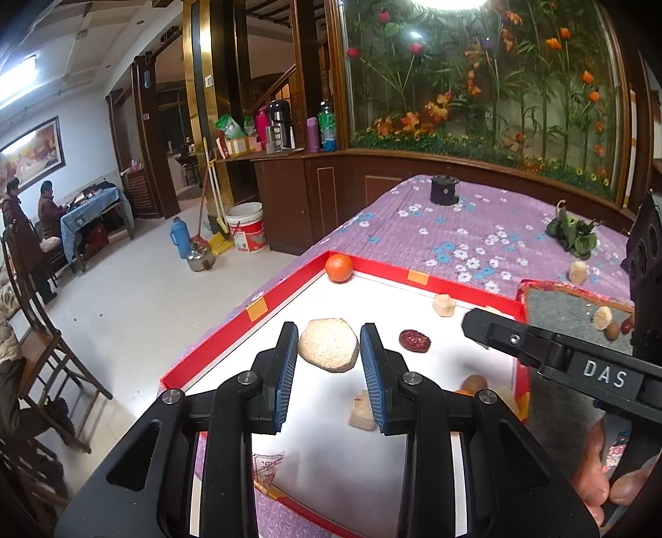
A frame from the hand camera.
Which fits the blank to make this true, closer to or farther from: 'the pale chunk is ___ the camera than the brown round fruit at (x=475, y=381)'?
[A] closer to
[B] farther from
Answer:
[B]
To crop this photo so the mandarin at (x=339, y=269) stays in but the pale chunk is cut off, which side should I trim from, left or right?
[A] right
[B] left
Answer:
[A]
If this photo were placed immediately to the left of another photo, would the brown round fruit at (x=475, y=381) be closer to the join than to this photo's outer edge?
[A] yes
[B] no
Answer:
[A]
Imagine wiping the image blank with a sideways stroke beginning at the left border. Does the pale chunk vanish ahead of the centre point?
[A] yes
[B] no
Answer:
[B]
Which side of the image, left or right, is nearer to the brown round fruit at (x=475, y=381)?
[A] right
[B] left
Answer:
[A]
